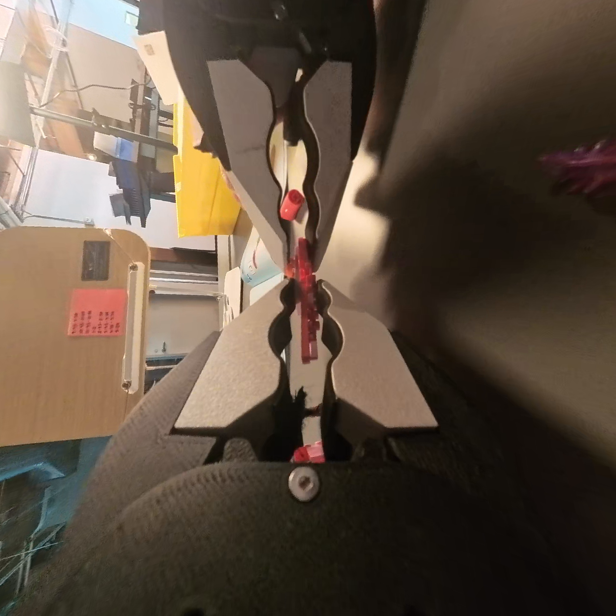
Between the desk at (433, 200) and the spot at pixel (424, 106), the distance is 4.6 centimeters.
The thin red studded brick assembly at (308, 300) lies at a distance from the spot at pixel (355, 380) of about 6.0 centimeters.
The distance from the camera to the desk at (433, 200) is 11.5 centimeters.
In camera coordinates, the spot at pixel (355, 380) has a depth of 7.7 centimeters.
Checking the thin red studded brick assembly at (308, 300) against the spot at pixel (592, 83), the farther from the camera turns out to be the thin red studded brick assembly at (308, 300).
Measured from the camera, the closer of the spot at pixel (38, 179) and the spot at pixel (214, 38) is the spot at pixel (214, 38).
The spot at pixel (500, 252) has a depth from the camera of 9.0 centimeters.
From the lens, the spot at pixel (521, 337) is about 8.4 centimeters away.
